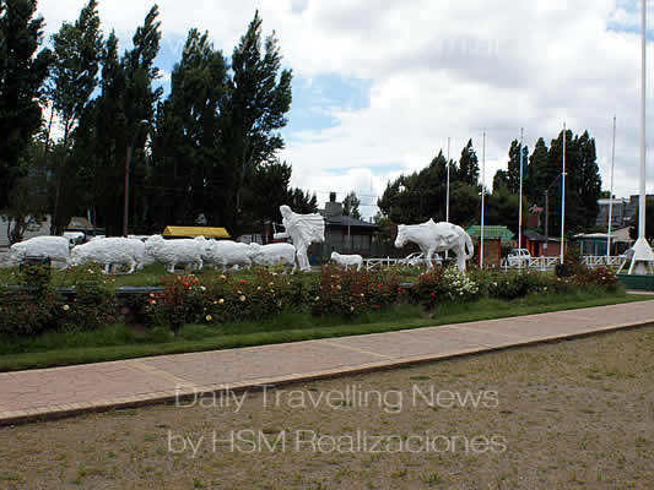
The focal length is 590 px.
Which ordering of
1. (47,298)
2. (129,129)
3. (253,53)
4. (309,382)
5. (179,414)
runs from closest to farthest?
1. (179,414)
2. (309,382)
3. (47,298)
4. (129,129)
5. (253,53)

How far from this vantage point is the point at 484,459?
4520 millimetres

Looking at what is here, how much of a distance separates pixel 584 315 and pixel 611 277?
5.85m

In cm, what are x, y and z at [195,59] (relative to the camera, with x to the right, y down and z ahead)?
(-899, -1274, 4030)

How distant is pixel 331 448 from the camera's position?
4.74m

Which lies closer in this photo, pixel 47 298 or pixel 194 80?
pixel 47 298

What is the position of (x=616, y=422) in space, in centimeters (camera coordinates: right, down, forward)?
(274, 168, 551)

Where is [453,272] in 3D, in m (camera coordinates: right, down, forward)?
(3.09, 0.68, 14.27)

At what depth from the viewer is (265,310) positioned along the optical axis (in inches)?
407

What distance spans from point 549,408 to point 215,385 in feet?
11.7

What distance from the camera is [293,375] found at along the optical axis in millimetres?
7101

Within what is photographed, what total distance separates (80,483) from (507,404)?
4.14m

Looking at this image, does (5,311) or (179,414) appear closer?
(179,414)

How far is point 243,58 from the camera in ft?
136

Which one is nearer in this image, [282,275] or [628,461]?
[628,461]

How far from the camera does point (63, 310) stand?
849 centimetres

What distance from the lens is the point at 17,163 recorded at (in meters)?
27.5

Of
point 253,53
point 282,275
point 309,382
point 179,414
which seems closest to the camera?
point 179,414

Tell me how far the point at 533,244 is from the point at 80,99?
3648 centimetres

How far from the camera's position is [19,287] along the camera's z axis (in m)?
8.37

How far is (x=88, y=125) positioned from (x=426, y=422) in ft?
114

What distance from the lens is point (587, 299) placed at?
16775 mm

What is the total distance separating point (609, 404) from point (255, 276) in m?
7.08
